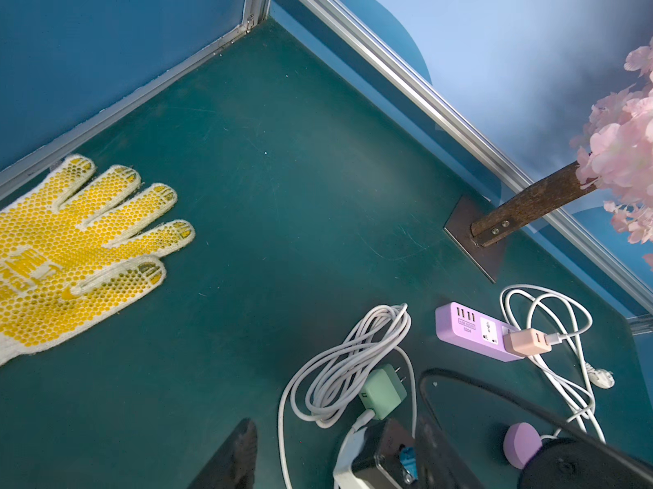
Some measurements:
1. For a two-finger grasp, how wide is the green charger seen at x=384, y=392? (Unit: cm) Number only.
4.8
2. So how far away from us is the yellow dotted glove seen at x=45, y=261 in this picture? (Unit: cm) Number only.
22.9
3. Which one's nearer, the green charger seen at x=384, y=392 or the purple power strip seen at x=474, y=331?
green charger
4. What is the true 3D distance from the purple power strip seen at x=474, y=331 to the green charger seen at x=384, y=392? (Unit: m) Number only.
0.181
